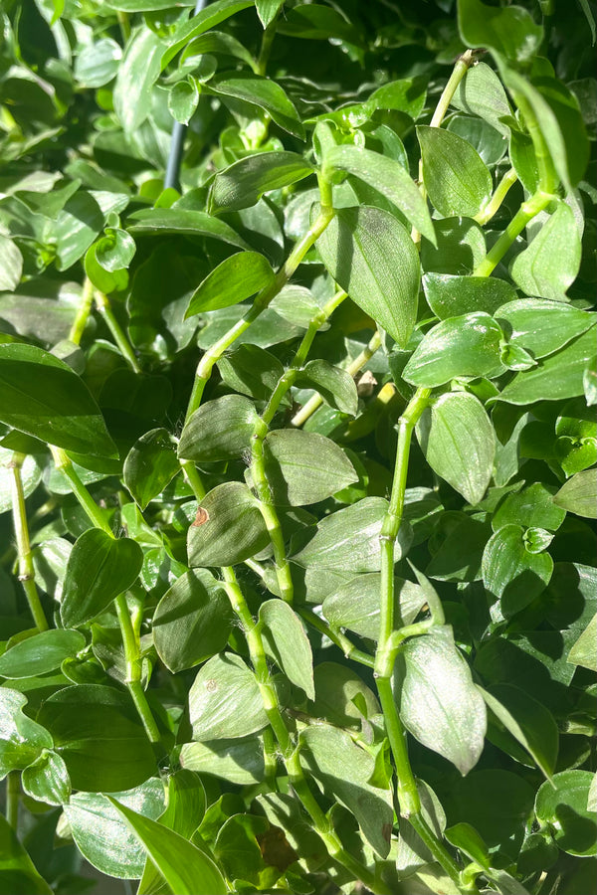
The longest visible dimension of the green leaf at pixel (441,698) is 35mm.
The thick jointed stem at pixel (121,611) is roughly 3mm across.
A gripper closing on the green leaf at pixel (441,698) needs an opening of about 19mm.
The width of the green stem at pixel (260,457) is 3mm.
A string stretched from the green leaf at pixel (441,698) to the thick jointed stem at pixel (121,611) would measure 92mm.
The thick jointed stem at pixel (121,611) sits 296mm from the camera.
